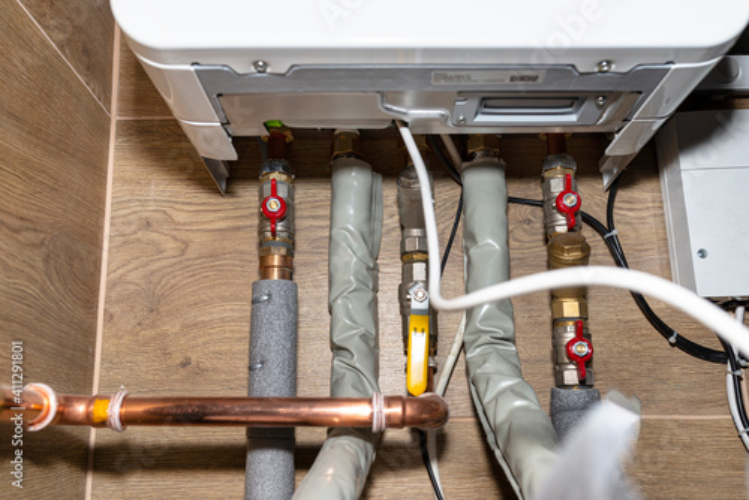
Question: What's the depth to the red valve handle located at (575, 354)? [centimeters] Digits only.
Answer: 80.8

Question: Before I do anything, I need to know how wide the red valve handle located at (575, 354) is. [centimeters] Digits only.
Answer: 2.4

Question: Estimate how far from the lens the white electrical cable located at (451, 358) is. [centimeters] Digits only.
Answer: 85.1

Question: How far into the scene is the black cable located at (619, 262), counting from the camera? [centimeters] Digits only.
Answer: 87.4

